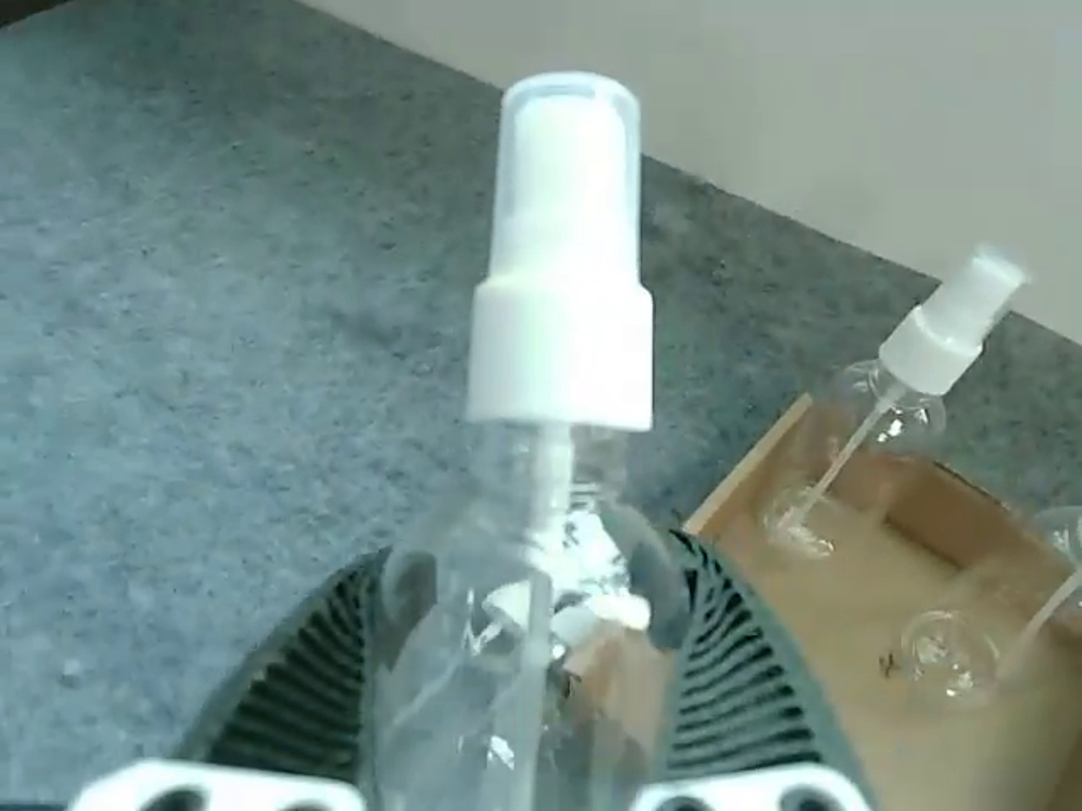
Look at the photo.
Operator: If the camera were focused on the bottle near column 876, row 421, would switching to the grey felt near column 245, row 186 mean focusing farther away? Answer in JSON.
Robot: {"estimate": "yes"}
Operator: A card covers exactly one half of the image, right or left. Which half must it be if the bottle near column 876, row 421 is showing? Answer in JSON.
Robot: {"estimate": "left"}
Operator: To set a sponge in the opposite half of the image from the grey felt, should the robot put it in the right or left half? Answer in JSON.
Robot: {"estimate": "right"}
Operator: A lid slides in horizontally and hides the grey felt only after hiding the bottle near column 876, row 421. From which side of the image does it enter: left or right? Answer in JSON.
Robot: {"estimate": "right"}
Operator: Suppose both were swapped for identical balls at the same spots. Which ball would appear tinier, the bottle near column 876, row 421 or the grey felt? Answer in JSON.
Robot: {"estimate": "the grey felt"}
